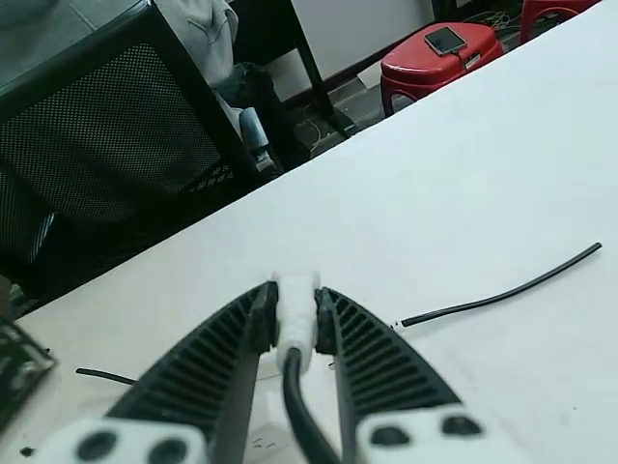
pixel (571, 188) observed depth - 298 millimeters
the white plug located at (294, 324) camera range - 123 millimeters
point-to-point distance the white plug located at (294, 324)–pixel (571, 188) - 260 millimeters
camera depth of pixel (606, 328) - 231 millimeters
